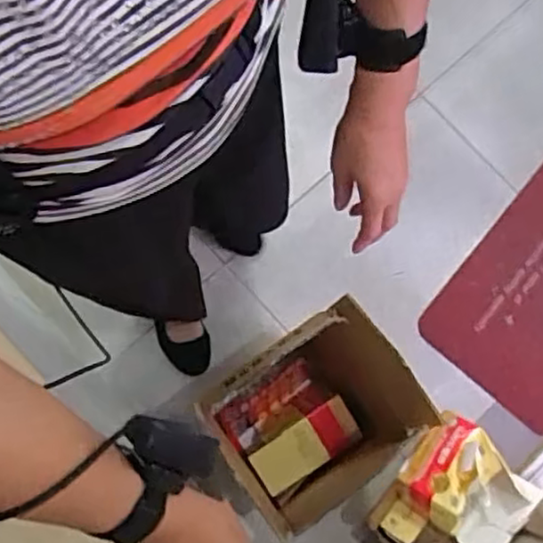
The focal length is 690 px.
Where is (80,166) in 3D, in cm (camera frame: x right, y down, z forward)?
(-12.1, -6.6, 44.2)

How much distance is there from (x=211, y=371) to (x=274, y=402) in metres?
0.14

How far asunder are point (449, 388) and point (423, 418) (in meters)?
0.55

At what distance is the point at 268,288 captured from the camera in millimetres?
1412

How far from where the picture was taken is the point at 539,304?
4.913ft

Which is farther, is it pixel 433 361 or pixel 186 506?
pixel 433 361

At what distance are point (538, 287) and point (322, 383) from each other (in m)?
0.56

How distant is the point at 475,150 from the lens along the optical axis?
5.302ft

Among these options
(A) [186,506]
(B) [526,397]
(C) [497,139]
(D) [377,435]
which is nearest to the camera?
(A) [186,506]

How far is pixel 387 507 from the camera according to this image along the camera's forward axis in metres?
1.25

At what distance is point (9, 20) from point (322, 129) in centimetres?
116.5

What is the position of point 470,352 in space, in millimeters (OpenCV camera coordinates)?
(430, 176, 1480)

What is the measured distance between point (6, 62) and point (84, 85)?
42 millimetres

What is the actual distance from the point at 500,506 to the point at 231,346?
1.908 feet

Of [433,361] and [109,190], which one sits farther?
[433,361]

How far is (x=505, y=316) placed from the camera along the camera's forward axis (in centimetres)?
149.8

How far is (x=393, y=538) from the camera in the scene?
1236 mm

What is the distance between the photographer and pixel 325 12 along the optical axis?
0.55m

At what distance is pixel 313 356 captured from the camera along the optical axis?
4.321 feet

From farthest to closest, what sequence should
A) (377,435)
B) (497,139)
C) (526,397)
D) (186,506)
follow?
(497,139) → (526,397) → (377,435) → (186,506)

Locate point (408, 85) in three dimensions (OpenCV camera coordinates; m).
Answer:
(0.116, -0.157, 0.583)

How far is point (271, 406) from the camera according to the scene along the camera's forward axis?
1.35 metres
